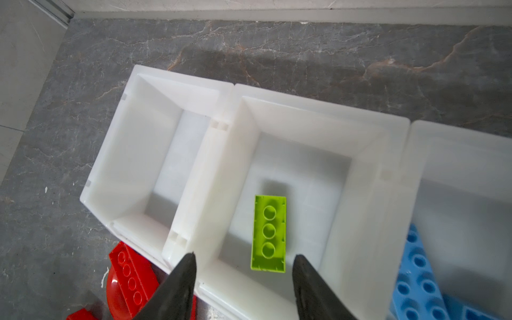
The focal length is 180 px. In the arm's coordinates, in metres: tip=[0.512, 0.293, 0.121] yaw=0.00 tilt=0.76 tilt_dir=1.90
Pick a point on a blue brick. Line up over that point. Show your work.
Blue brick: at (416, 303)
Where the gripper would land: (265, 241)
Error right in the picture ~ 0.108 m
Error up in the picture ~ -0.038 m
Picture right, in the arm's axes = (cos(yaw), sin(yaw)) = (cos(0.00), sin(0.00)) = (1.000, 0.000)
Picture up, in the arm's axes = (-sin(yaw), cos(yaw)) = (0.000, 1.000)
Move = error right * picture right + error up * picture up = 0.108 * (1.000, 0.000) + (-0.038) * (0.000, 1.000) = (0.108, -0.038) m
Goal = tip + move = (0.512, 0.293) + (0.108, -0.038) = (0.620, 0.255) m
Length of the move = sqrt(0.108**2 + (-0.038)**2) = 0.114 m
Lined up before the move (within 0.02 m)? 0.114 >= 0.02, so no
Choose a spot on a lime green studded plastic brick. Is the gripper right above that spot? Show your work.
Lime green studded plastic brick: at (269, 234)
Where the gripper would land: (265, 241)
Error right in the picture ~ 0.004 m
Error up in the picture ~ 0.005 m
Picture right, in the arm's axes = (cos(yaw), sin(yaw)) = (cos(0.00), sin(0.00)) = (1.000, 0.000)
Picture up, in the arm's axes = (-sin(yaw), cos(yaw)) = (0.000, 1.000)
Move = error right * picture right + error up * picture up = 0.004 * (1.000, 0.000) + 0.005 * (0.000, 1.000) = (0.004, 0.005) m
Goal = tip + move = (0.512, 0.293) + (0.004, 0.005) = (0.516, 0.298) m
Length of the move = sqrt(0.004**2 + 0.005**2) = 0.006 m
Lined up (within 0.02 m)? 0.006 < 0.02, so yes
